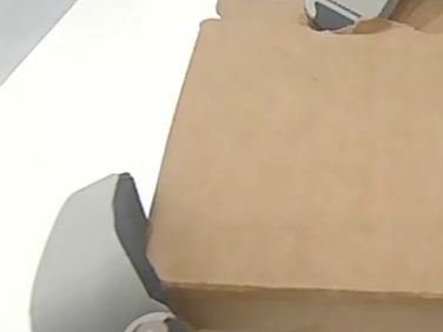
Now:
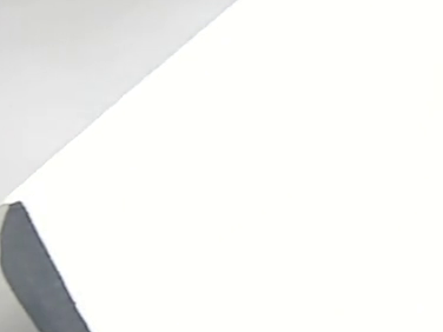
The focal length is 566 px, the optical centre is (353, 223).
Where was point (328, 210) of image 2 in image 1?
out of view
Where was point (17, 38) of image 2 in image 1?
out of view
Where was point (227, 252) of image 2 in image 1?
out of view
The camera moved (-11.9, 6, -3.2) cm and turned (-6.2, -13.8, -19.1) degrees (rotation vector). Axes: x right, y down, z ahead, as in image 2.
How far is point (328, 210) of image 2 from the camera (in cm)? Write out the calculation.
Same point in image 1: out of view, so can't triangulate
Estimated depth: about 32.9 cm
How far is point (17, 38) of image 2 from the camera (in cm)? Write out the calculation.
Same point in image 1: out of view, so can't triangulate
Estimated depth: about 154.0 cm
